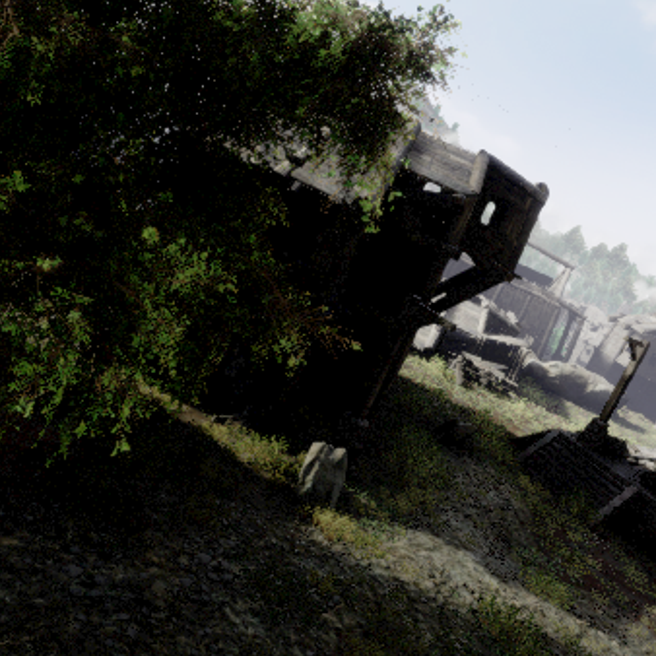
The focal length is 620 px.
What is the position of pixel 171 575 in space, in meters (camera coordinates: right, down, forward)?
(-2.43, 3.84, 10.05)

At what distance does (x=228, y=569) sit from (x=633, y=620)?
11.8m

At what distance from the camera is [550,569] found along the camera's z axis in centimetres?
1739

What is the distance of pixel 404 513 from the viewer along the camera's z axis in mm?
16180

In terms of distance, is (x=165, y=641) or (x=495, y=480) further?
(x=495, y=480)

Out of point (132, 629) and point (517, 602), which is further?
point (517, 602)

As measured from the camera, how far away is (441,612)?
12.1m

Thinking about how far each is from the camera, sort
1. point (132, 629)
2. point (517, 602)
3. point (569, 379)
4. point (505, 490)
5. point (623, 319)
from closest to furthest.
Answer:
point (132, 629) < point (517, 602) < point (505, 490) < point (569, 379) < point (623, 319)

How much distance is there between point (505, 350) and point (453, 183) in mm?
22514

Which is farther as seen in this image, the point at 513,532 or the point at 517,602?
the point at 513,532

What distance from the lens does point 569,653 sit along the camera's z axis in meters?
13.2

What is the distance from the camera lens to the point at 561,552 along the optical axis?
18608 mm

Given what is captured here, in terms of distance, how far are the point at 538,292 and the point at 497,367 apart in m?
16.5

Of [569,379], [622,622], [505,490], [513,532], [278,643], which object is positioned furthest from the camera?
[569,379]

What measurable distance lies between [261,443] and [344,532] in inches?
118

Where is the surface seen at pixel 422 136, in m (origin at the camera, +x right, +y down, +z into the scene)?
(3.01, -6.11, 19.34)

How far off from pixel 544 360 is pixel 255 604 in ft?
154

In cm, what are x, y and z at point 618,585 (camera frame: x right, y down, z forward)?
(835, 733, 1808)

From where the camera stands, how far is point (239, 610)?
9967 mm

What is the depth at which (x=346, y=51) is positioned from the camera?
577 cm

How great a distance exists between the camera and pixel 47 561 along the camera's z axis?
919cm

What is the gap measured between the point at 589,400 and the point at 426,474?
25.9 metres

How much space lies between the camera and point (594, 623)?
15.4m
